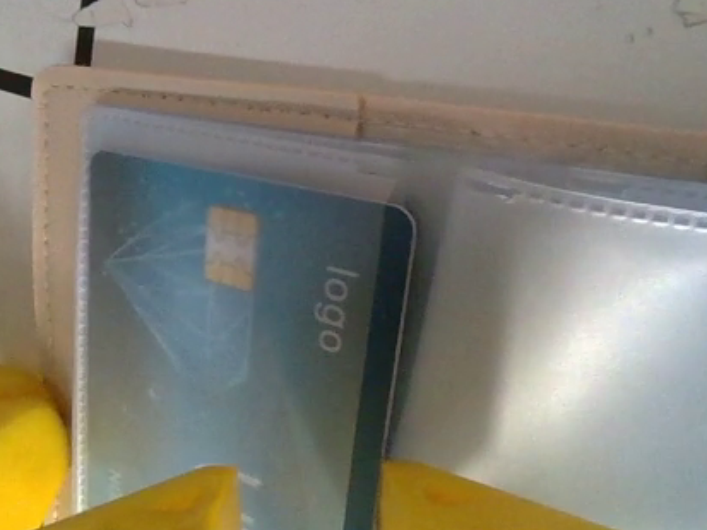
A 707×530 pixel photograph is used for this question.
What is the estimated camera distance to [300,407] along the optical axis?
0.324 ft

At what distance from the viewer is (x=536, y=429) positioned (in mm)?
89

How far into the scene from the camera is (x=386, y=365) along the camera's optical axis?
9.2cm

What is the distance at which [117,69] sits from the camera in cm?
11.2

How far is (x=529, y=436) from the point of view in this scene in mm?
89

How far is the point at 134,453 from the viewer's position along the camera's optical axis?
0.368 feet

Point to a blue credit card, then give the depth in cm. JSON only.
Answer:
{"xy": [240, 330], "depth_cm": 9.9}

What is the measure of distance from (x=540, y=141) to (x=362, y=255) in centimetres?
2.7

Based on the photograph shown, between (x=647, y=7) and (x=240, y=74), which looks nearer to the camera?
(x=647, y=7)

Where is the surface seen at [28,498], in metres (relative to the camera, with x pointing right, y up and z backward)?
(-0.056, -0.040, -0.111)

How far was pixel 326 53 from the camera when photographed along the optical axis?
0.319 ft

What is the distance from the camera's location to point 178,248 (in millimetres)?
100

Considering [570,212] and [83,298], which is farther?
[83,298]

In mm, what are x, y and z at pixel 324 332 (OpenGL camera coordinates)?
(-4, -9, -95)

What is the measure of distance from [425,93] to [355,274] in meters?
0.03

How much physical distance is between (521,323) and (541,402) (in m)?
0.01

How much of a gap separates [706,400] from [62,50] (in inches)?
4.41
